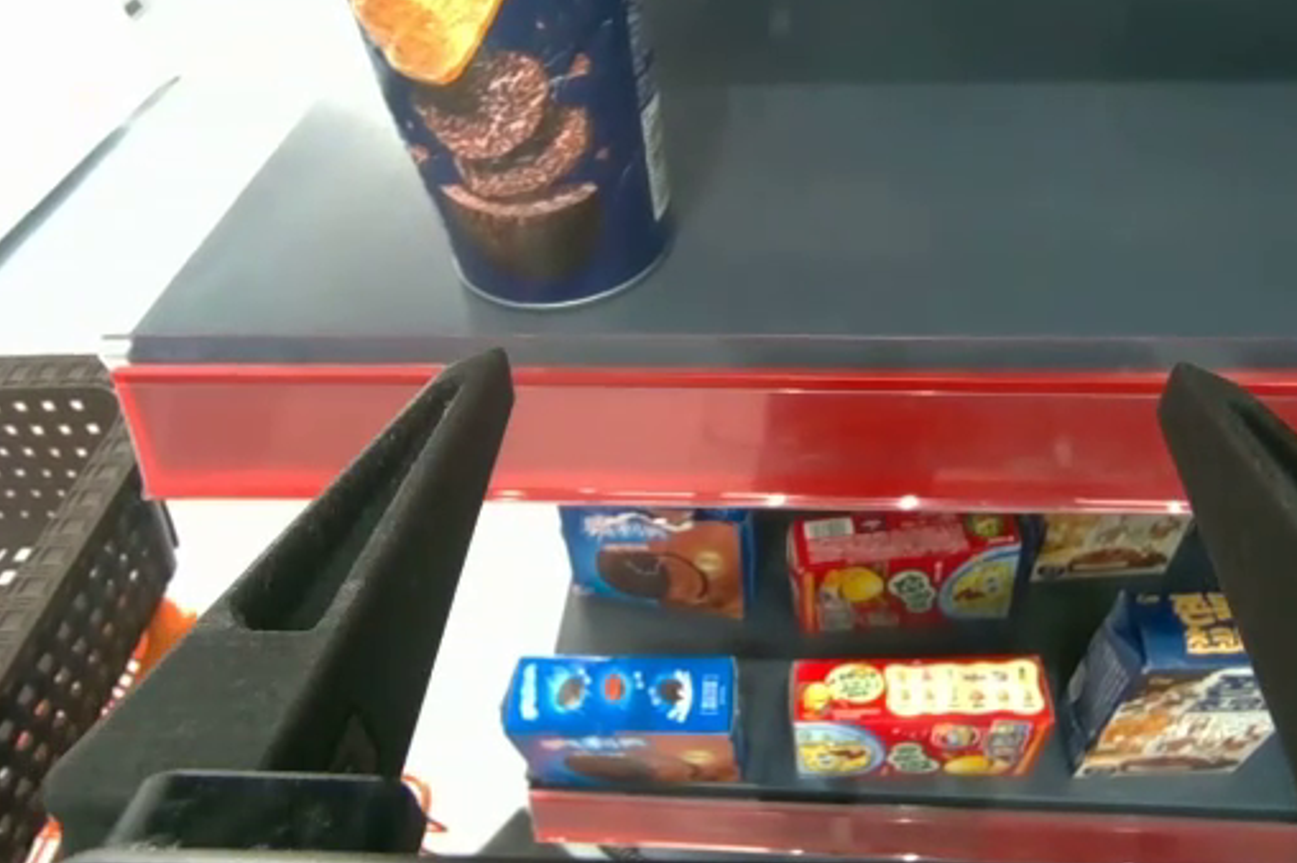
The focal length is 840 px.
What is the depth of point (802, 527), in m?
0.533
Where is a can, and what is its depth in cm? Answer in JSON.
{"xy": [504, 42], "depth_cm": 17.2}
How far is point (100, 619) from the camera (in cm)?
26.3
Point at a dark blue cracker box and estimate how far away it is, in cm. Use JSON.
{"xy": [619, 721], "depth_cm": 47.4}
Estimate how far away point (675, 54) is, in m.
0.311
